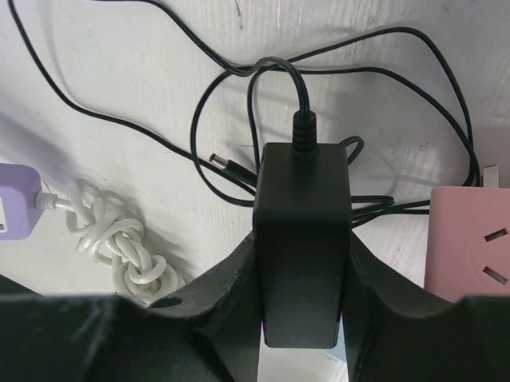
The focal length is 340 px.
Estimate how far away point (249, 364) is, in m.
0.098
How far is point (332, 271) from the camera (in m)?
0.119
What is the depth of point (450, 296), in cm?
11.8
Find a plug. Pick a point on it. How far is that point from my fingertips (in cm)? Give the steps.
Where the fingertips would meet: at (301, 232), depth ≈ 14.9 cm
Plug: at (300, 238), depth ≈ 11.2 cm
Forward = object depth - fingertip depth = 11.2 - 14.9 = -3.7 cm
Right of the fingertips ≈ 0.0 cm
Down from the fingertips ≈ -0.2 cm
Distance = sqrt(forward^2 + right^2 + down^2) = sqrt((-3.7)^2 + 0.0^2 + (-0.2)^2) = 3.7 cm
